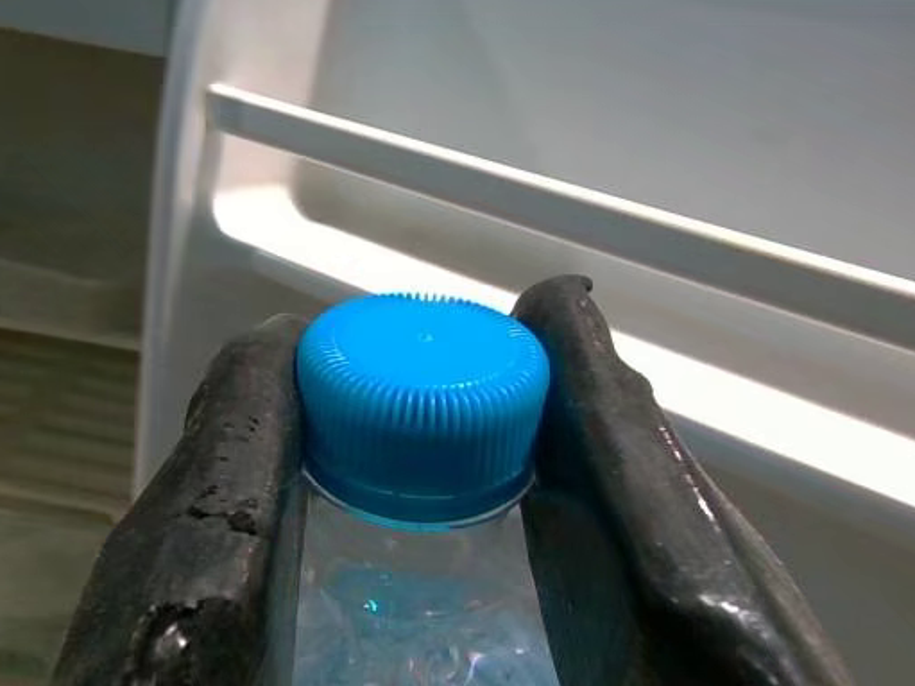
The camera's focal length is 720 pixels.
will need to grip the blue cap at (419, 394), how wide is it
2.6 cm
